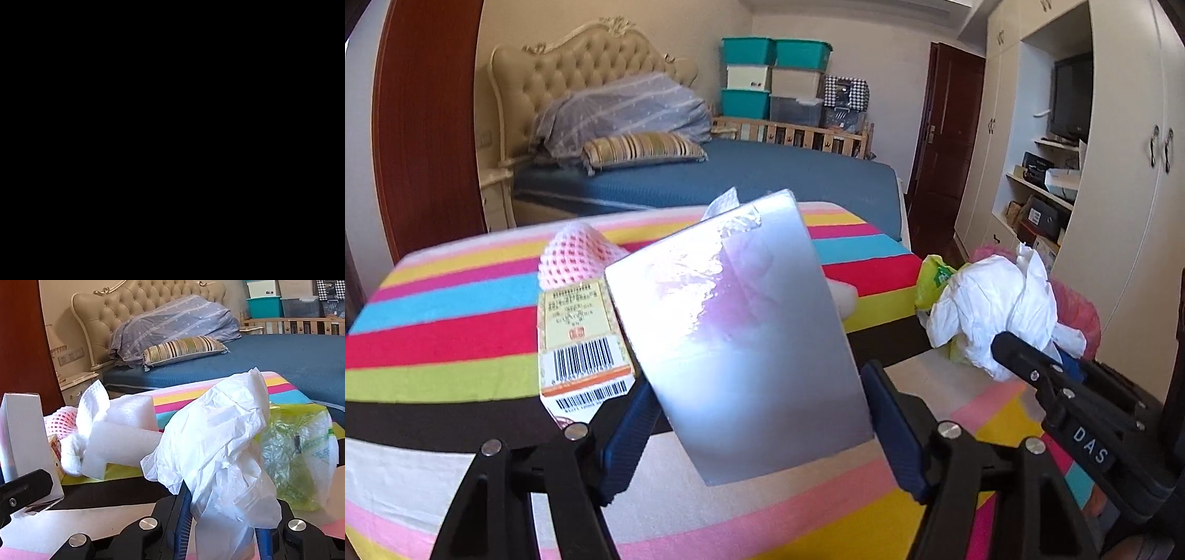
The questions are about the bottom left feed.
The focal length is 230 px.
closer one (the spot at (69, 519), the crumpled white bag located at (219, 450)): the crumpled white bag located at (219, 450)
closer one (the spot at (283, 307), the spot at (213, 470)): the spot at (213, 470)
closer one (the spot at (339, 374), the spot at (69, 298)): the spot at (339, 374)
